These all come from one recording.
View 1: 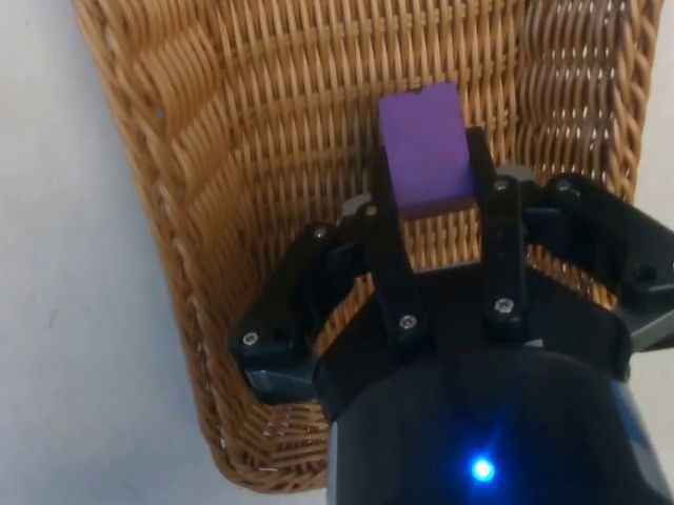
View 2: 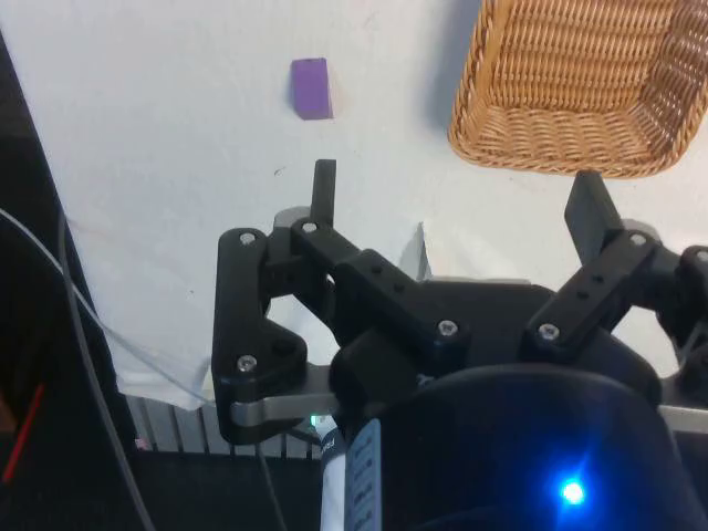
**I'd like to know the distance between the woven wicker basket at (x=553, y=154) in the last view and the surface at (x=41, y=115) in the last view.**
It comes to 45.5 cm.

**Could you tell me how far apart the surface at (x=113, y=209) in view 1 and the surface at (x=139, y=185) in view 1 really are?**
Best guess: 7.5 cm.

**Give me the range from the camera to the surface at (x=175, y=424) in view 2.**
I'd say 100.4 cm.

